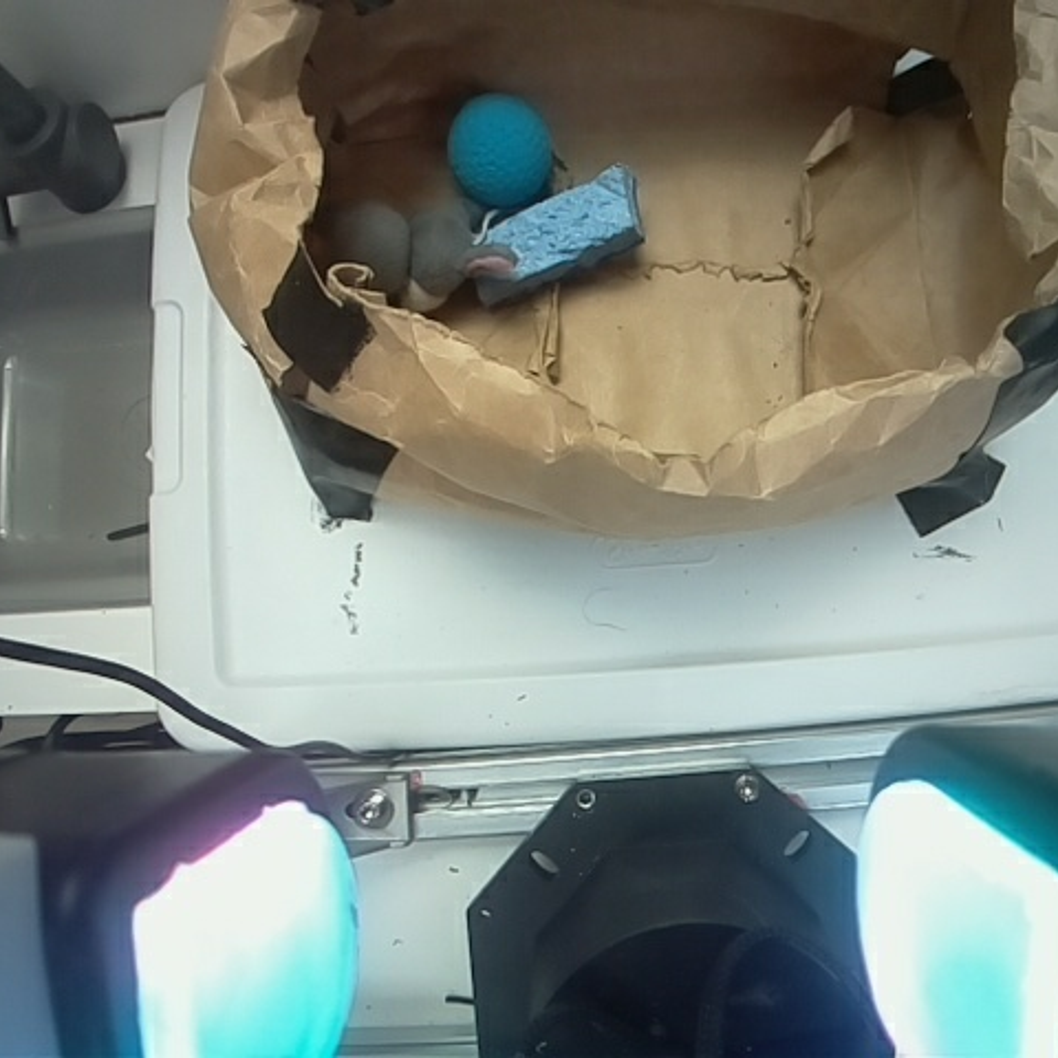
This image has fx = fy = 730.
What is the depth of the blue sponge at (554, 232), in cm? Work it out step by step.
Physical span ≈ 2.9 cm
Edge pixels: (540, 203), (573, 270)
Apparent span = √((573 - 540)² + (270 - 203)²) = 75 px
Distance from the camera = focal length · physical span / apparent span = 730 · 2.9 / 75 = 28.2 cm
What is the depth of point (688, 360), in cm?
29.9
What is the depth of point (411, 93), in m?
0.292
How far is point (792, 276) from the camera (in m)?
0.300
